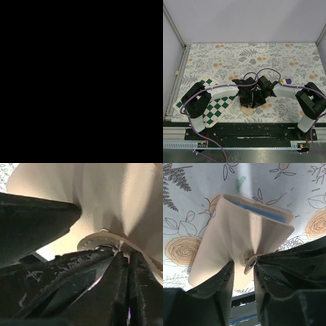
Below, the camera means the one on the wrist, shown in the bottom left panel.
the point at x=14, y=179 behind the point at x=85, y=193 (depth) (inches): 1.5
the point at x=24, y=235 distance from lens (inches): 5.4
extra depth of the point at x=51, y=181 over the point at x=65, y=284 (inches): 1.7
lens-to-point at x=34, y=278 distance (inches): 3.9
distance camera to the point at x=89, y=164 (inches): 5.0
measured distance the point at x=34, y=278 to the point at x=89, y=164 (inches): 1.9
